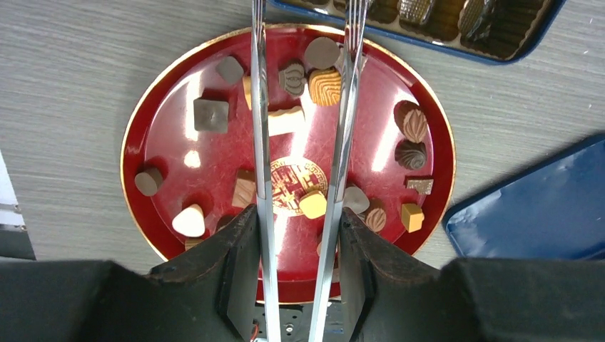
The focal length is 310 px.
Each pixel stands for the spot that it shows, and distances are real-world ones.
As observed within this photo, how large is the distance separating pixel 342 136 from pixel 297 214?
0.714ft

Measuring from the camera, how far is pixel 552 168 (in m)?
0.311

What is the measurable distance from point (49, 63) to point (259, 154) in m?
0.229

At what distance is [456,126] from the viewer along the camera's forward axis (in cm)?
28.5

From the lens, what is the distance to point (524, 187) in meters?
0.322

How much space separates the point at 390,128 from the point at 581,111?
0.179 metres

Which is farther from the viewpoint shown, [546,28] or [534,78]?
[534,78]

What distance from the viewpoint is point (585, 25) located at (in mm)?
244

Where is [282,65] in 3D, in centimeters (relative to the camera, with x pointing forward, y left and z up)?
(23.9, 1.5, 8.3)

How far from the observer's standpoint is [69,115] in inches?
10.29

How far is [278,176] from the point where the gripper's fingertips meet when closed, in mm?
152

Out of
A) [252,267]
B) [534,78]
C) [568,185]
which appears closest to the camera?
[252,267]

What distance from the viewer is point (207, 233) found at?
334mm

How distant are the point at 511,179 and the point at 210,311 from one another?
0.345 m

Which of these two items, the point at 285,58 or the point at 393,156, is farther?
the point at 393,156

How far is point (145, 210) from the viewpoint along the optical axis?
300mm

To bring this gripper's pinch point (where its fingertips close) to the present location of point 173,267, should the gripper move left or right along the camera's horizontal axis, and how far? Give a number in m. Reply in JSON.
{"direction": "left", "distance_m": 0.029}

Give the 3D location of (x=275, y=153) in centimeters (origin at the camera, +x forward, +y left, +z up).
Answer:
(28.7, 2.5, 1.8)

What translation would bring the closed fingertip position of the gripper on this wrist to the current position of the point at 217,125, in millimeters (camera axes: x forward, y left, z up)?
(100, 66, 57)

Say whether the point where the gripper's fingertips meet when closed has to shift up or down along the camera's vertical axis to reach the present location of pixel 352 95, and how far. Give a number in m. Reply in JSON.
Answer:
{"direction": "up", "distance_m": 0.046}

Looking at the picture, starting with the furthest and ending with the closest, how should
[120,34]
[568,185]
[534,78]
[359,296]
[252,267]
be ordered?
[568,185] > [534,78] > [120,34] > [252,267] > [359,296]

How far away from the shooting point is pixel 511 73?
0.855 feet

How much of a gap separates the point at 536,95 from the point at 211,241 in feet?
1.016

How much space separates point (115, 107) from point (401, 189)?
0.905 feet

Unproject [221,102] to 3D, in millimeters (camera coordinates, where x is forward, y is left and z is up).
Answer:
(241, 63, 55)

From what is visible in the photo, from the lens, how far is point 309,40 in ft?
0.750

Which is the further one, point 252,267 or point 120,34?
point 120,34
